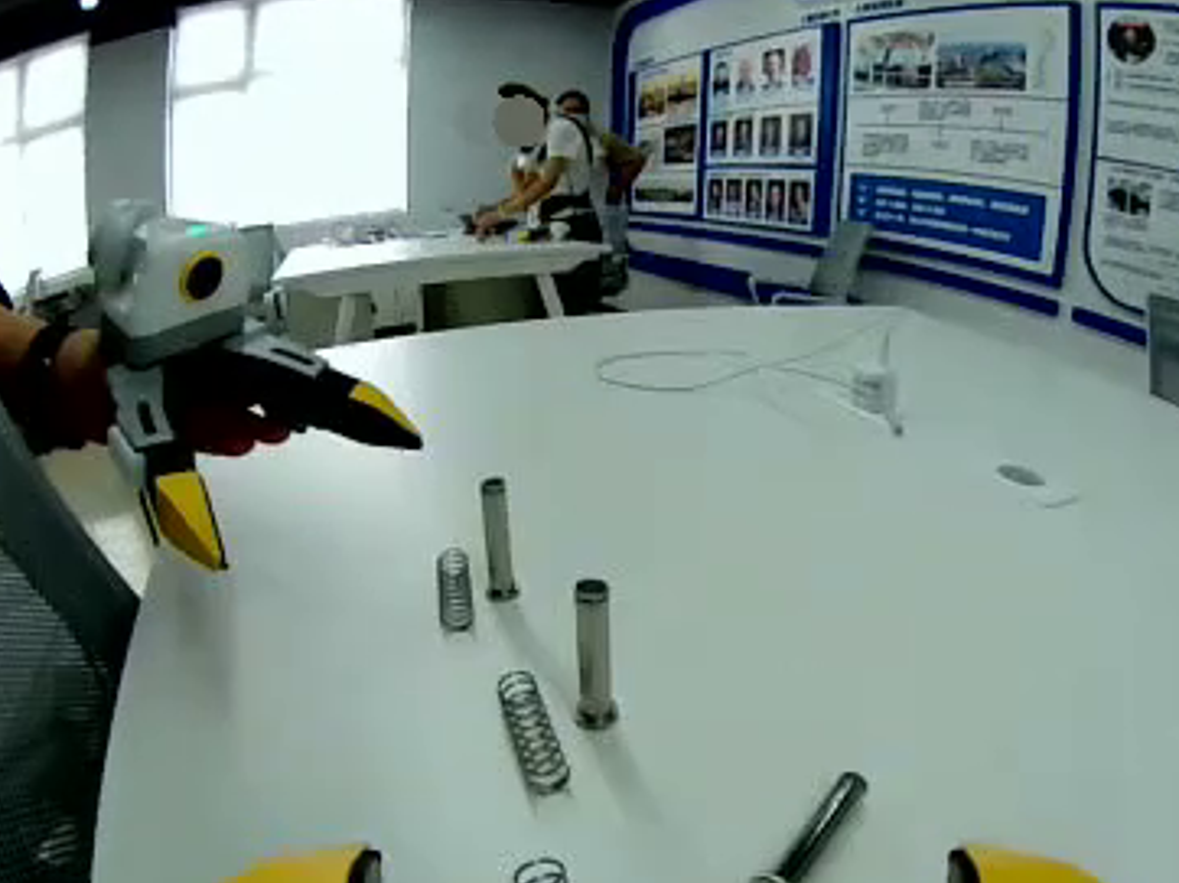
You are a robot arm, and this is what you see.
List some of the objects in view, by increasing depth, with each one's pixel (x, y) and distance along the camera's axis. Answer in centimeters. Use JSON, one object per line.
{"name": "metal spring", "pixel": [542, 760], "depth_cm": 22.8}
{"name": "metal pin", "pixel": [597, 708], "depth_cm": 24.4}
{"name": "metal spring", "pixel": [454, 578], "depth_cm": 31.7}
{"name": "metal pin", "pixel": [503, 584], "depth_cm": 31.7}
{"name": "white power adapter", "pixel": [874, 389], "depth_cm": 58.8}
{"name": "blue white poster", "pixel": [959, 122], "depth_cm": 209.4}
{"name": "gray mesh chair", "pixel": [848, 242], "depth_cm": 260.5}
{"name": "blue white poster", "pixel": [763, 144], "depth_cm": 312.0}
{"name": "blue white poster", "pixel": [666, 92], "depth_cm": 374.9}

